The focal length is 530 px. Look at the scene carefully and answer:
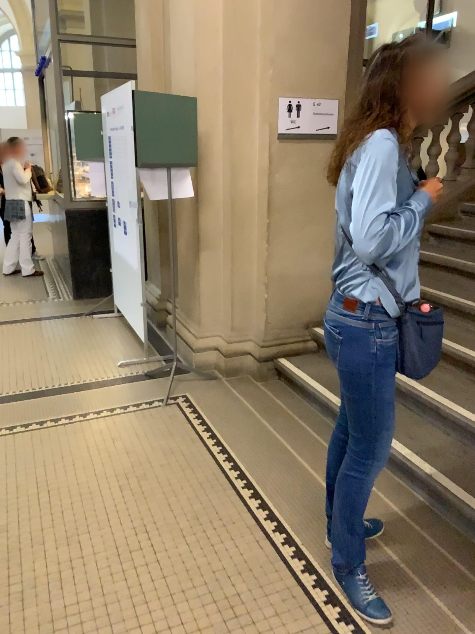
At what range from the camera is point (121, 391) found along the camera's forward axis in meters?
3.46

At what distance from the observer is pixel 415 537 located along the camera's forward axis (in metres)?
2.16

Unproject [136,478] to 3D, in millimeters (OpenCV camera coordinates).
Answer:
(-492, 781, 2541)

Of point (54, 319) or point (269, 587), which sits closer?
point (269, 587)

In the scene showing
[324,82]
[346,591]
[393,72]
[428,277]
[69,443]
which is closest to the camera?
[393,72]

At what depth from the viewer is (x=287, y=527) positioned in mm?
2217

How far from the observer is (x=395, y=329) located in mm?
1627

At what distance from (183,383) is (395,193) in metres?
2.41

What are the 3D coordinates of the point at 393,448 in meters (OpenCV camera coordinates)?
(0.73, 0.63, 2.51)

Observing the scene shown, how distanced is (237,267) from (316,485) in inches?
65.5

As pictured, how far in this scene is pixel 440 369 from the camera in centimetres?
302

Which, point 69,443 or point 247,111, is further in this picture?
point 247,111

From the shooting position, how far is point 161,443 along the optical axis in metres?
2.85

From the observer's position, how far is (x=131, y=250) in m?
3.87

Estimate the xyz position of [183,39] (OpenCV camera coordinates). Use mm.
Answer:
(-378, -1876, 3609)

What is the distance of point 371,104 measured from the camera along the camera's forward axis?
1.55m

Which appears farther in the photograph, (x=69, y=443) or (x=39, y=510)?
(x=69, y=443)

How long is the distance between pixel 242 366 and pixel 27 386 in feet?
4.79

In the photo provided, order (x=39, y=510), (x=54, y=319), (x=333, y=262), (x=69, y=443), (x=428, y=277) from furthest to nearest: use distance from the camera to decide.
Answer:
(x=54, y=319) > (x=428, y=277) > (x=69, y=443) > (x=39, y=510) > (x=333, y=262)

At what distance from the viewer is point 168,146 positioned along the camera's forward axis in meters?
3.17

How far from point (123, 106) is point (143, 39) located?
2.42ft

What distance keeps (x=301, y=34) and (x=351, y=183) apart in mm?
2114

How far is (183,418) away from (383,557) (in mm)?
1427
